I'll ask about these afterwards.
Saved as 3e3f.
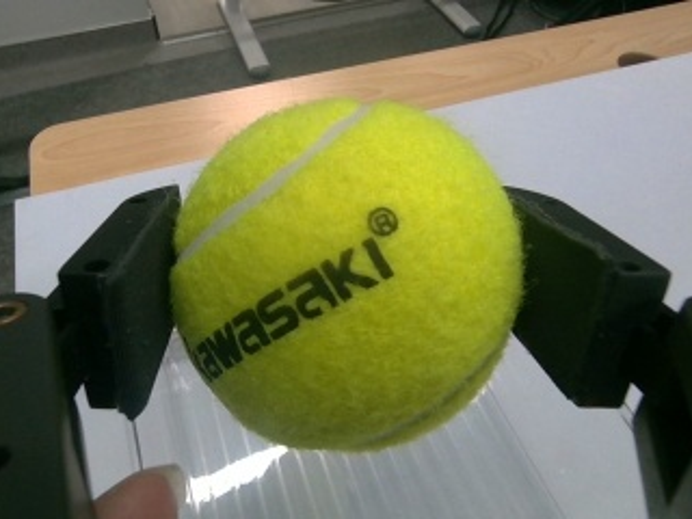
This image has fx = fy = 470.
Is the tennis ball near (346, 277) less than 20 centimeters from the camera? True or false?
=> true
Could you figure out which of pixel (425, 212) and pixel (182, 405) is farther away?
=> pixel (182, 405)
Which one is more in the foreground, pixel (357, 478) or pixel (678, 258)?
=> pixel (357, 478)
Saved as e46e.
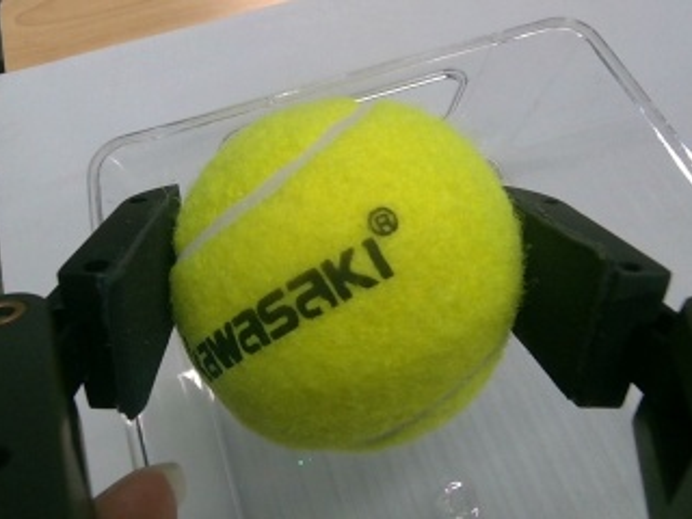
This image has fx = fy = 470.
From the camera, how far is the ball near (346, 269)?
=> around 7.7 centimeters
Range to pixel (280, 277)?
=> around 7.9 centimeters
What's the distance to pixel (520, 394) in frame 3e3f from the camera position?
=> around 24.0 centimeters
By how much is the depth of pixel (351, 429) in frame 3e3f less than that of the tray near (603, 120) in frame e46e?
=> 14.3 centimeters
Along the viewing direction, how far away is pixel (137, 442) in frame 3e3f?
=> around 20.3 centimeters
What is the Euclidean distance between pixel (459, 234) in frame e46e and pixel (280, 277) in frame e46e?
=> around 3.1 centimeters
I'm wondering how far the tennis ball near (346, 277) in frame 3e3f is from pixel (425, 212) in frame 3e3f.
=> around 1.7 centimeters
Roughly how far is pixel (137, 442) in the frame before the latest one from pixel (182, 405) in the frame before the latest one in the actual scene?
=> around 2.5 centimeters
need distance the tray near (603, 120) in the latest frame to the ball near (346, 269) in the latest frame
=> around 20.3 centimeters
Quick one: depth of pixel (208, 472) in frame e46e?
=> around 15.9 centimeters
